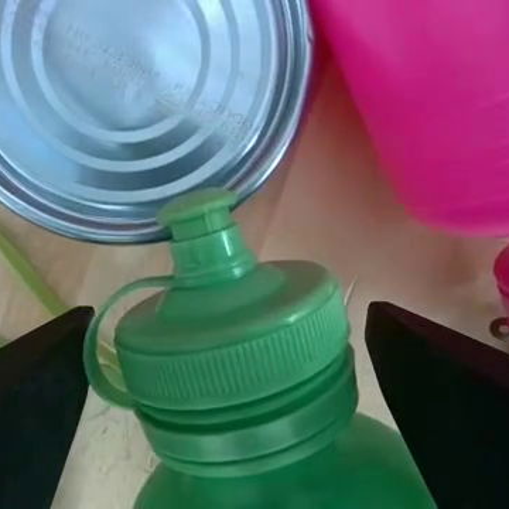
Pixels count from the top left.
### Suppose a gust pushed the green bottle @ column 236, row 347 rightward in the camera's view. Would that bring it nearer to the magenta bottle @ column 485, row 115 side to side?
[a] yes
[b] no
a

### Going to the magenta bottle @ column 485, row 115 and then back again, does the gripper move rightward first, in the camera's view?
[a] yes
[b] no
a

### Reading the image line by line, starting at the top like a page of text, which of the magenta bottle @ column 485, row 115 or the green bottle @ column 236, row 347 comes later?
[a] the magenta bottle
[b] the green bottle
b

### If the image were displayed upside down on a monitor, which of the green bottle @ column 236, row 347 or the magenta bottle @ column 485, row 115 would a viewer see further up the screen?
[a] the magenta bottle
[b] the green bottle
b

